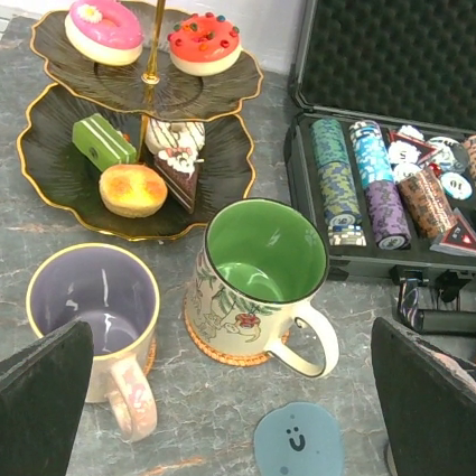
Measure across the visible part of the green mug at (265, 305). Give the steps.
True size ≈ 15.0 cm
Edge pixels: (256, 363), (282, 204)
Size in the image = √((282 - 256)² + (363 - 204)²) = 161 px
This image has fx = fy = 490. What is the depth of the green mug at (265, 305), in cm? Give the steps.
Distance from the camera = focal length · true size / size in the image = 490 · 15.0 / 161 = 45.7 cm
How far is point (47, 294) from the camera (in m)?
0.337
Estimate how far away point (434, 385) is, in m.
0.102
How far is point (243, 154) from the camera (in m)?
0.546
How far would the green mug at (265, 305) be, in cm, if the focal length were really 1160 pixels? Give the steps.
Distance from the camera = focal length · true size / size in the image = 1160 · 15.0 / 161 = 108.1 cm
